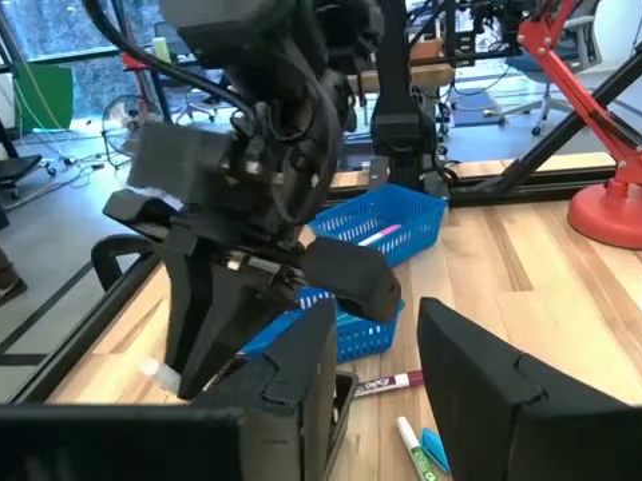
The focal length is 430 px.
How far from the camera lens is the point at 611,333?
0.388 meters

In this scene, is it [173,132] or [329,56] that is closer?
[173,132]

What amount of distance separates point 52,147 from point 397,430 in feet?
18.083

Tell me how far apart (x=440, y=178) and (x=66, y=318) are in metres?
2.119

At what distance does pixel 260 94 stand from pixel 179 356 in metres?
0.145

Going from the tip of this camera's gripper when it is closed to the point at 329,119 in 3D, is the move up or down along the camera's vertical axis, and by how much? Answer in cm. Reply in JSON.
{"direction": "up", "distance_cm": 8.6}

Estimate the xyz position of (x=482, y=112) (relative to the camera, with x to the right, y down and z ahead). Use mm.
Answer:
(1475, -1166, 3902)

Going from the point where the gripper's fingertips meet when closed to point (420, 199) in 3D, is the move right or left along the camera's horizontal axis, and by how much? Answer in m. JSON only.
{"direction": "right", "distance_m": 0.120}

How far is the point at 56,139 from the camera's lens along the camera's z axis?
4.953 meters

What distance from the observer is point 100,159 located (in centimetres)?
440.0

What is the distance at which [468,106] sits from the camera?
4077 millimetres

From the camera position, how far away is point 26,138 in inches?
194.39

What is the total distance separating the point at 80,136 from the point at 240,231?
550.7 cm

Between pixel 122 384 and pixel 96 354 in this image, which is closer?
pixel 122 384

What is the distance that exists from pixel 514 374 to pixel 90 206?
3.892m

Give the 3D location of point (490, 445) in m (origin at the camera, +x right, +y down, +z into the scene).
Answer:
(0.027, 0.032, 0.066)

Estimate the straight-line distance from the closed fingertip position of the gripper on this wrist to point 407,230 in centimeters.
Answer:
42.9

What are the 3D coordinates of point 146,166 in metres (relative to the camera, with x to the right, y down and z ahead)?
(-0.079, -0.034, 0.201)

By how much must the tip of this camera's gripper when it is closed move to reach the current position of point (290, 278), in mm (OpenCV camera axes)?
(-31, 0, 125)

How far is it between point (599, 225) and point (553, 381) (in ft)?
1.793

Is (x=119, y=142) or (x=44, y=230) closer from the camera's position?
(x=44, y=230)

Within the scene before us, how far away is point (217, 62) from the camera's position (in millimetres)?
210

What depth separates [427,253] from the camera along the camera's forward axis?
55.8 centimetres

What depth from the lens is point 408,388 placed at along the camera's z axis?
37.2 cm

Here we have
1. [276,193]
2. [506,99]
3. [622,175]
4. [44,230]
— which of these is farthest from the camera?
[506,99]

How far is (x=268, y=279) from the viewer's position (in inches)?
8.76

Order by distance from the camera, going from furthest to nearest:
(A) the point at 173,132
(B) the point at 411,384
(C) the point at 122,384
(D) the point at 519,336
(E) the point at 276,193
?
(C) the point at 122,384 > (D) the point at 519,336 > (B) the point at 411,384 > (E) the point at 276,193 > (A) the point at 173,132
